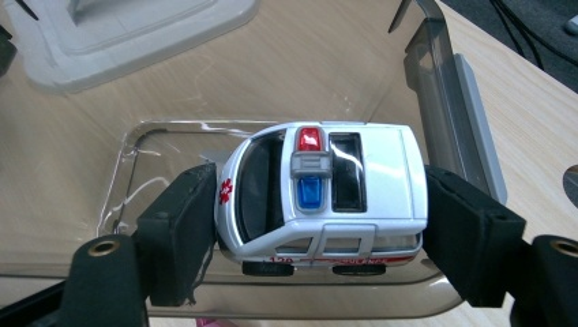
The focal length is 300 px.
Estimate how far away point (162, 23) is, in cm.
30.1
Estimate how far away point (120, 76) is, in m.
0.283
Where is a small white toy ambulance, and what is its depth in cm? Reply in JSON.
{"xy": [322, 205], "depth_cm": 7.6}
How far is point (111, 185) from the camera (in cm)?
24.0
